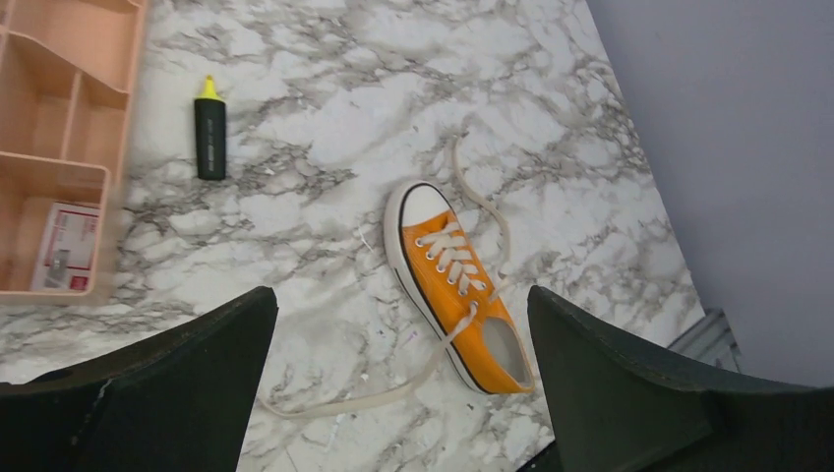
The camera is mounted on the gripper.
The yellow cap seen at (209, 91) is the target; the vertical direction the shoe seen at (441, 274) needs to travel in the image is up.
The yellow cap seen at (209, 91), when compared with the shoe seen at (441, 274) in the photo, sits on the left.
